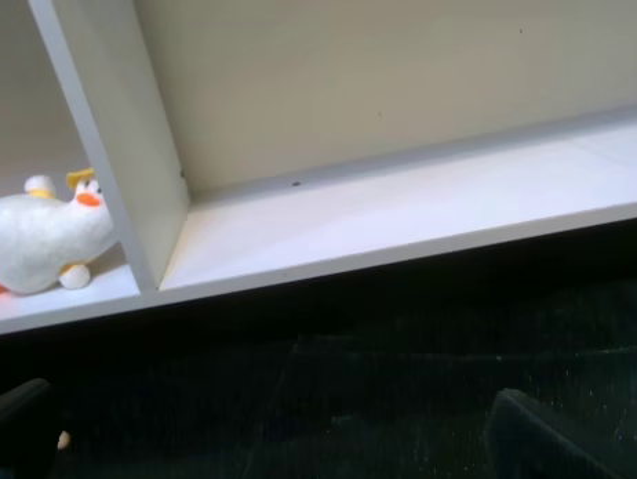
Is the white duck plush at pixel <44, 235> to the left of the robot's fingers?
A. No
B. Yes
B
For lining up with the white divider at pixel <90, 29>, which lateral direction is correct for the gripper?
A. right
B. left
B
Which vertical direction in the frame gets the white duck plush at pixel <44, 235> over to the white divider at pixel <90, 29>?
A. up
B. down
A
Is the gripper's fingertip position short of the white divider at pixel <90, 29> after moving 5 inches forward?
A. Yes
B. No
A
